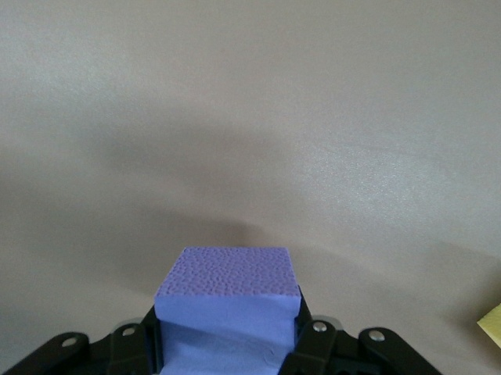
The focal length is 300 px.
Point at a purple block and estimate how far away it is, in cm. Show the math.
Position in the image: (228, 301)
Opposite edges: (156, 311), (298, 311)
Size in pixels = 298 - 156 = 142 px
Physical size ≈ 5.8 cm
Distance from the camera = focal length × physical size / size in pixels = 300 × 5.8 / 142 = 12.3 cm
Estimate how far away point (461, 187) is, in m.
0.215
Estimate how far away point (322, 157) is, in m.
0.216
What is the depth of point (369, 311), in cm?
22.7
